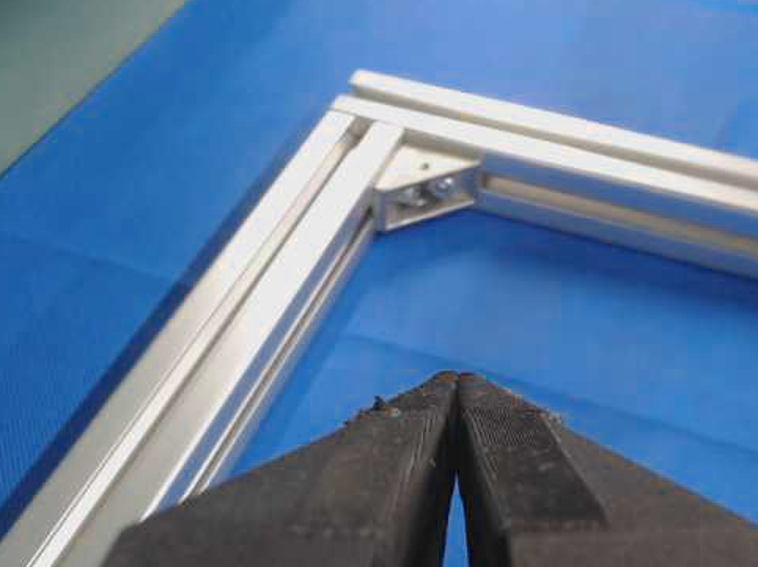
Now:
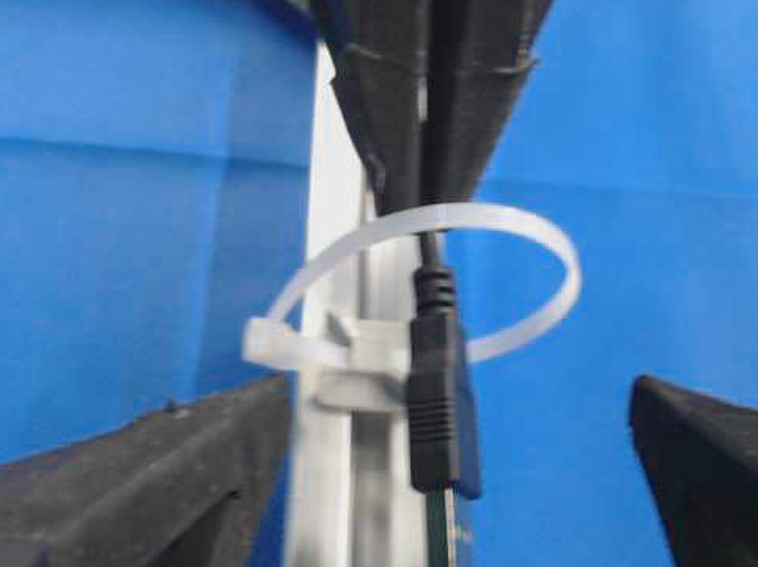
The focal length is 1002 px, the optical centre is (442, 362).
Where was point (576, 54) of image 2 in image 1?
out of view
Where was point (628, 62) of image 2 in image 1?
out of view
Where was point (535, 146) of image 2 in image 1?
out of view
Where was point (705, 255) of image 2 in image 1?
out of view
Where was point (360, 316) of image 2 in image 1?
out of view
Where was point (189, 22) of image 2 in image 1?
out of view
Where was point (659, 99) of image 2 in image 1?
out of view
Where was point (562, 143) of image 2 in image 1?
out of view
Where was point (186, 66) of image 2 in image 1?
out of view
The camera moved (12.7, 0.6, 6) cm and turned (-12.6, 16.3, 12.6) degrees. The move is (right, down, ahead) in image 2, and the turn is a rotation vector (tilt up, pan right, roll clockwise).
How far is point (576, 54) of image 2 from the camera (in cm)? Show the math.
In image 1: out of view, so can't triangulate
Depth by eye ≈ 29.5 cm
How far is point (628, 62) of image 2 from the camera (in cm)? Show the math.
In image 1: out of view, so can't triangulate
Depth by eye ≈ 29.7 cm
